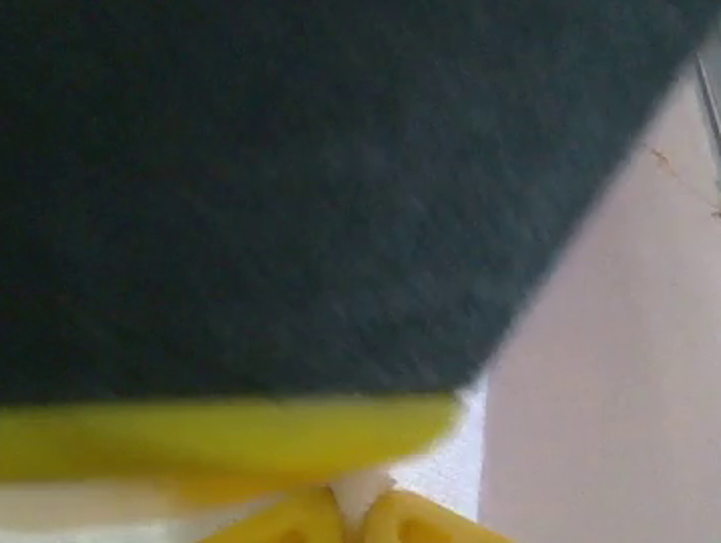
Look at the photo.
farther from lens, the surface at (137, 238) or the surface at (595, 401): the surface at (595, 401)
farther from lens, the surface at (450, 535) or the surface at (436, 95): the surface at (450, 535)
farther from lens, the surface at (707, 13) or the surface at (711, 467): the surface at (711, 467)
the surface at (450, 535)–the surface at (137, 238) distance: 5.6 cm
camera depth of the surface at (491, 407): 13.9 cm
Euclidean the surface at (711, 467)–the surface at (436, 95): 13.3 cm
